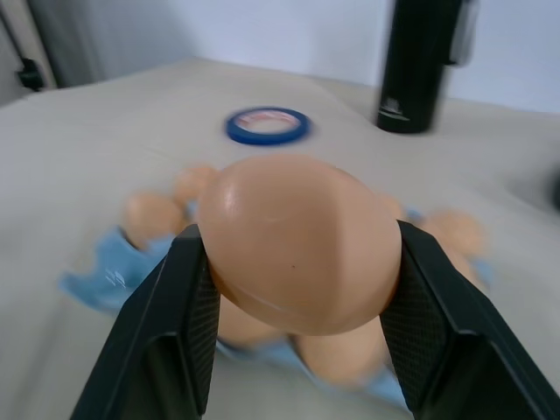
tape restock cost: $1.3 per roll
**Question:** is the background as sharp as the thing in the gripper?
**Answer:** No, the background is noticeably blurrier than the held object.

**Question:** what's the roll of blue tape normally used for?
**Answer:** sticking or masking things

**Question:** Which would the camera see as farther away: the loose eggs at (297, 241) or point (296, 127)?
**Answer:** I'd go with point (296, 127).

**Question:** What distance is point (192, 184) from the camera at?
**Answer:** It's 28.3 cm away.

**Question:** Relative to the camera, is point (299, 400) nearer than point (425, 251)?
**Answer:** Nope.

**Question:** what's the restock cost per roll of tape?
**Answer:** $1.3 per roll

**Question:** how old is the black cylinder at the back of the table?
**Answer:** can't tell from a photo

